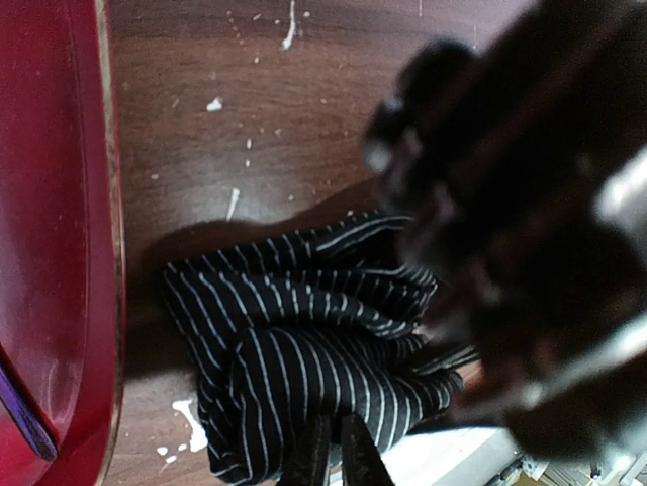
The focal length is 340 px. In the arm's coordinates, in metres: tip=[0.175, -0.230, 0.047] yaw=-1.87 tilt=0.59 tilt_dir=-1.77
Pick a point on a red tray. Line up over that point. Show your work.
Red tray: pixel (51, 253)
Spot straight below the gripper: (276, 354)
Error right in the picture ≈ -0.064 m
Error up in the picture ≈ 0.059 m
Picture right, in the arm's axes = (cos(yaw), sin(yaw)) = (cos(-1.87), sin(-1.87)) = (-0.295, -0.956)
Picture up, in the arm's axes = (-sin(yaw), cos(yaw)) = (0.956, -0.295)
Move = error right * picture right + error up * picture up = -0.064 * (-0.295, -0.956) + 0.059 * (0.956, -0.295) = (0.075, 0.044) m
New position = tip + move = (0.175, -0.230) + (0.075, 0.044) = (0.250, -0.186) m
Distance to move = sqrt(0.075^2 + 0.044^2) = 0.087 m
Lined up to begin with (within 0.02 m)? 0.087 >= 0.02, so no
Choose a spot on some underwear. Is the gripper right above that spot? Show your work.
Underwear: pixel (303, 344)
Spot straight below the gripper: (276, 354)
Error right in the picture ≈ -0.001 m
Error up in the picture ≈ 0.024 m
Picture right, in the arm's axes = (cos(yaw), sin(yaw)) = (cos(-1.87), sin(-1.87)) = (-0.295, -0.956)
Picture up, in the arm's axes = (-sin(yaw), cos(yaw)) = (0.956, -0.295)
Move = error right * picture right + error up * picture up = -0.001 * (-0.295, -0.956) + 0.024 * (0.956, -0.295) = (0.023, -0.006) m
New position = tip + move = (0.175, -0.230) + (0.023, -0.006) = (0.198, -0.236) m
Distance to move = sqrt(0.023^2 + (-0.006)^2) = 0.024 m
Lined up (within 0.02 m)? 0.024 >= 0.02, so no
